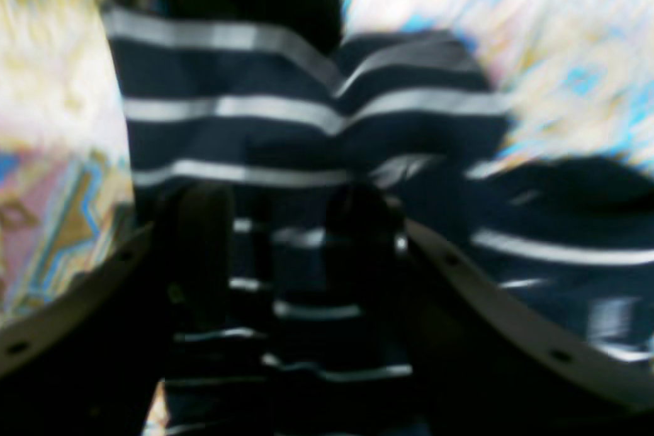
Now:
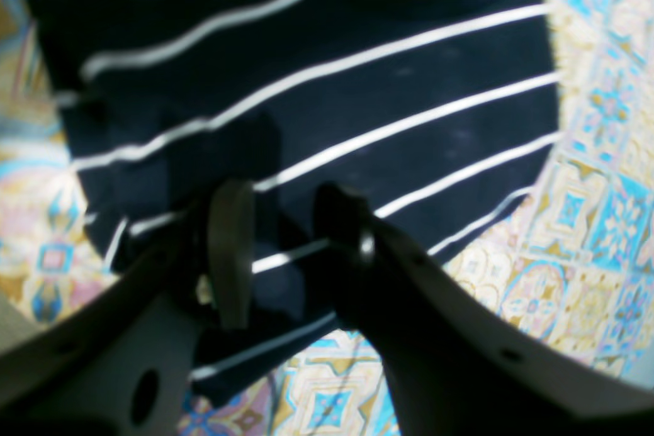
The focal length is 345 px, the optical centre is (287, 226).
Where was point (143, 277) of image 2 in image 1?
on the gripper
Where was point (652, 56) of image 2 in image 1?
out of view
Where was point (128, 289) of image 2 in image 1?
on the gripper
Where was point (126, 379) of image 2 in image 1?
on the gripper
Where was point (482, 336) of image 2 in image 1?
on the gripper
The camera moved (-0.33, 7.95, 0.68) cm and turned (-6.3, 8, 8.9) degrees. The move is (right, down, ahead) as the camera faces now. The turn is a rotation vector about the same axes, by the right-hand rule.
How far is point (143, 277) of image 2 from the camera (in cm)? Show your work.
Same point in image 1: it moves with the camera, so can't triangulate
Estimated depth ≈ 7.9 cm
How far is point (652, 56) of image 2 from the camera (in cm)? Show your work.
Same point in image 1: out of view, so can't triangulate
Estimated depth ≈ 29.3 cm
